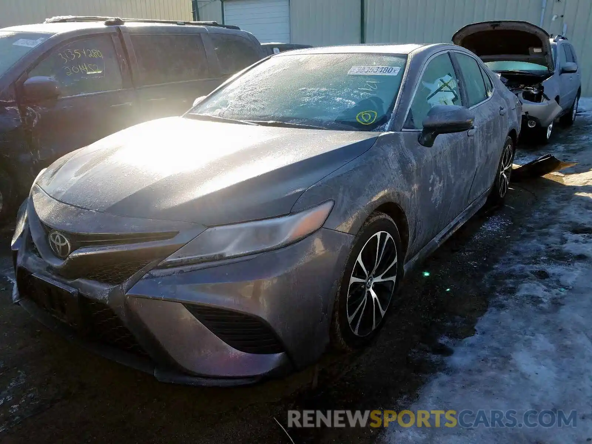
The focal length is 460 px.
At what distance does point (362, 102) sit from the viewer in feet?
8.99

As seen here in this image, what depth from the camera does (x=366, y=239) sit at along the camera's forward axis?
2174 millimetres

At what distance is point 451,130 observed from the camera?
2594mm

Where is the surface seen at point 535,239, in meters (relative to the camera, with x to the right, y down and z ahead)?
(1.96, 0.14, 3.74)

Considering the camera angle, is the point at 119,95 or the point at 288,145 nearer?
the point at 288,145

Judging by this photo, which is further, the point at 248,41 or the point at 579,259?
the point at 248,41

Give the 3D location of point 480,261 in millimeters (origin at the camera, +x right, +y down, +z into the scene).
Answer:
(1386, 294, 3438)

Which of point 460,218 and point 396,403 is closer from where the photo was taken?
point 396,403

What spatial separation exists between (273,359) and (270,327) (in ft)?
0.50

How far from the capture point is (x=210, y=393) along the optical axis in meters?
2.14

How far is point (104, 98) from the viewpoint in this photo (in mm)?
4359

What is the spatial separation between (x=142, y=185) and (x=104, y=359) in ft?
3.22

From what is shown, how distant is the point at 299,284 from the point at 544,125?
650 cm

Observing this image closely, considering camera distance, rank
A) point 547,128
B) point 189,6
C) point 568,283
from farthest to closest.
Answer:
point 189,6 > point 547,128 > point 568,283

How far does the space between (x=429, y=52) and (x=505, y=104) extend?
154 cm

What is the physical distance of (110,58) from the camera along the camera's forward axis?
4.49 meters

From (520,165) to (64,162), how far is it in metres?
5.49

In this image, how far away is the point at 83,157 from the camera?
8.36 ft

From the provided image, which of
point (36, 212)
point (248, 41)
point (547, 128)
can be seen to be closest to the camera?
point (36, 212)

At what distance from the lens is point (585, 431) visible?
185cm

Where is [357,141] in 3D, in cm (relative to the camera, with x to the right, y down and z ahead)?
(32, -41, 235)

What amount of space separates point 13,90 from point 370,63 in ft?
9.70

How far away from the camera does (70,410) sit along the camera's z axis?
2.03m
